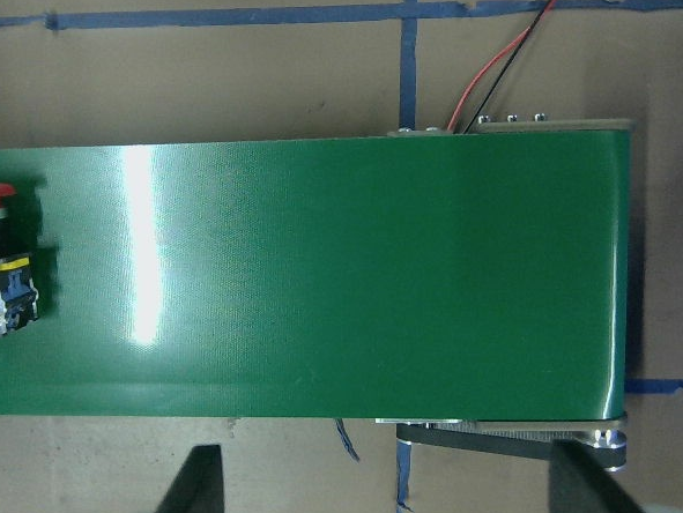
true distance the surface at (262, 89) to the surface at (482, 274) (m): 0.185
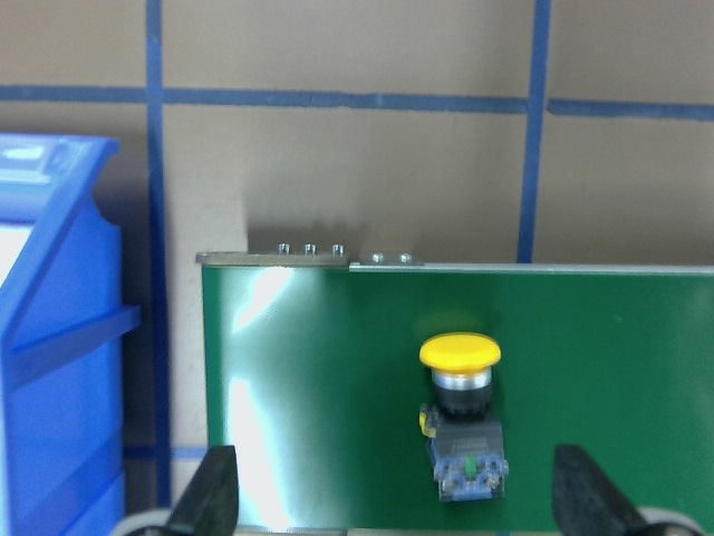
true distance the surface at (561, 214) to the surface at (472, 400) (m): 0.142
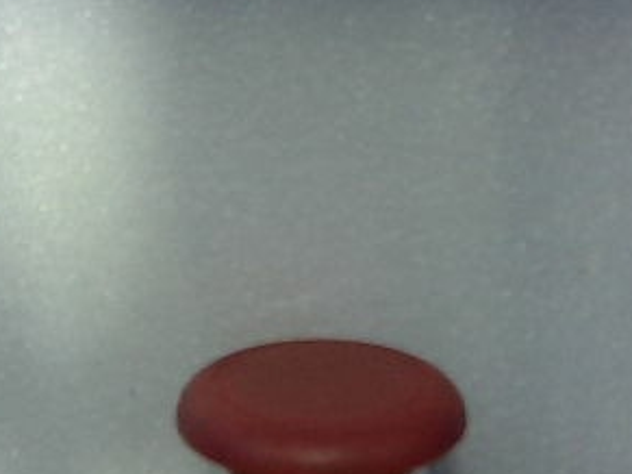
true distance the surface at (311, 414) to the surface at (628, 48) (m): 0.073
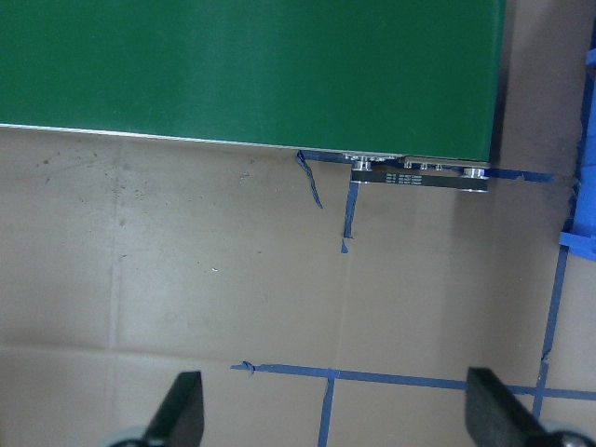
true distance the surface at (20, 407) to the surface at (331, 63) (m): 0.505
